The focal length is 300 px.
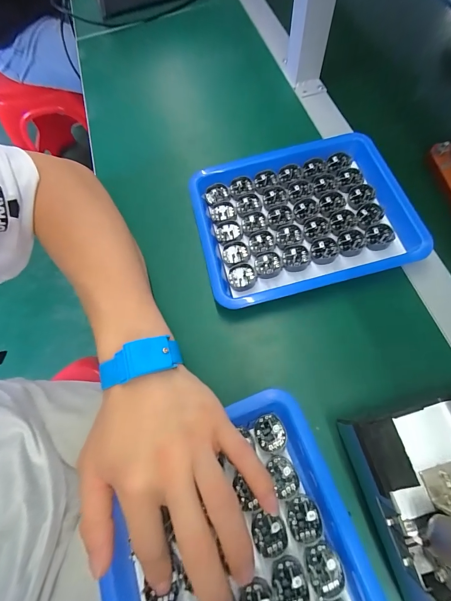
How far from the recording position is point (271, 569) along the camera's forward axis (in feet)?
0.74

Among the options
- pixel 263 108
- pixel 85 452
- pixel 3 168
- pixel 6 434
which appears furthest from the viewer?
pixel 263 108

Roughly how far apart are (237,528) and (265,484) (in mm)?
29

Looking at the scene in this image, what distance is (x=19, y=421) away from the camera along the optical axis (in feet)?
1.16

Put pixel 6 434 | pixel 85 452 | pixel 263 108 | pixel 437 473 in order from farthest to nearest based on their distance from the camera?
pixel 263 108 → pixel 6 434 → pixel 85 452 → pixel 437 473

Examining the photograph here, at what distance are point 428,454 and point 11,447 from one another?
37.8cm

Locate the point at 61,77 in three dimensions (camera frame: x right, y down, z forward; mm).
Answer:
(-486, -671, 852)

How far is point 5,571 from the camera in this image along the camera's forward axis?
29.2cm

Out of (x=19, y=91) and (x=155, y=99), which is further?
(x=19, y=91)

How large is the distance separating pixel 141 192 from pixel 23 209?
0.57 metres

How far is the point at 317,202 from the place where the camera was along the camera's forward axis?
0.32 metres

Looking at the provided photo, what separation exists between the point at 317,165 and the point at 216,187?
121mm

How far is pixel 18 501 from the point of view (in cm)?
30.4

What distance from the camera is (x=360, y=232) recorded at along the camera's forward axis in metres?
0.30

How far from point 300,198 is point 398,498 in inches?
10.57

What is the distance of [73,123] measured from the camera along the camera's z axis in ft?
4.79

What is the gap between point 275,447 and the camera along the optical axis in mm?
249

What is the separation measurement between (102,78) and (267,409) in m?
0.67

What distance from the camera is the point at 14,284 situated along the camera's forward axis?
3.690 feet

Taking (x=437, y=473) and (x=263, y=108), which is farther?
(x=263, y=108)

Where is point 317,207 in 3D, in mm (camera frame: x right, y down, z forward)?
(101, -104, 315)

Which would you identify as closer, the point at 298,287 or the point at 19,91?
the point at 298,287

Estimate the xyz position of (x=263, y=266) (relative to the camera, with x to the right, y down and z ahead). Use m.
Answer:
(0.040, -0.037, 0.300)
